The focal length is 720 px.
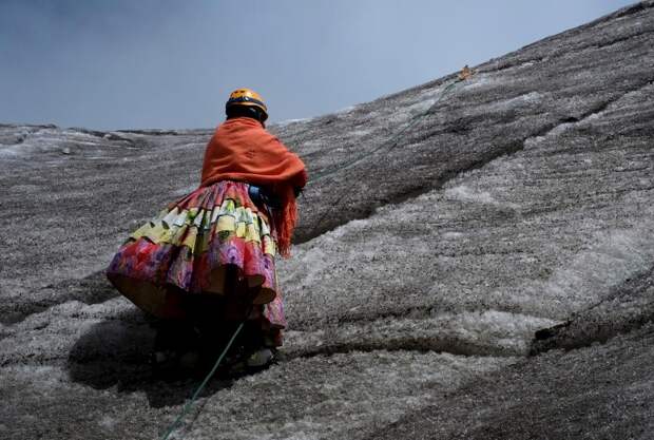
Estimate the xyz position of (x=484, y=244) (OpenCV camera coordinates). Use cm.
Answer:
(122, 19, 555)

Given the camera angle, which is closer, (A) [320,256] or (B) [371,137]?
(A) [320,256]

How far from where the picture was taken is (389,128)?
9.30m

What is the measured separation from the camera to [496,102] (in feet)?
29.4

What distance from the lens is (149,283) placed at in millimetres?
4410

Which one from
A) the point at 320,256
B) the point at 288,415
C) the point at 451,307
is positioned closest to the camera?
the point at 288,415

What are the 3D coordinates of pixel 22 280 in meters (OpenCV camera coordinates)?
(-2.70, 0.53, 6.40)

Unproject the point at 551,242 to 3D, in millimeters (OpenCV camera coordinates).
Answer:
(1654, 164, 5316)

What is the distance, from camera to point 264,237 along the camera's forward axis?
4.59 metres

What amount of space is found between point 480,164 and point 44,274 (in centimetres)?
427

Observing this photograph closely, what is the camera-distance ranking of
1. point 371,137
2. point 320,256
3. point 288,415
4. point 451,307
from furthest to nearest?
point 371,137
point 320,256
point 451,307
point 288,415

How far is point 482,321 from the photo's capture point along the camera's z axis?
14.5 feet

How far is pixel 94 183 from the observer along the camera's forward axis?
974 cm

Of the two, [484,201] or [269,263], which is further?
[484,201]

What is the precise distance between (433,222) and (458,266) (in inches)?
40.1

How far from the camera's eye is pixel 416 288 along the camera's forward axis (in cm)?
504

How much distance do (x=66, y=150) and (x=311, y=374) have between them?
1009 cm

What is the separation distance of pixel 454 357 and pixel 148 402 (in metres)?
1.82

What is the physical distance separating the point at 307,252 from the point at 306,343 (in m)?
1.52

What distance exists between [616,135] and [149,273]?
15.8 feet

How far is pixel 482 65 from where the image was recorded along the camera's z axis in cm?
1188

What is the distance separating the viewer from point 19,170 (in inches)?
439

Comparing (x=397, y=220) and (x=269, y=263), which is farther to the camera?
(x=397, y=220)
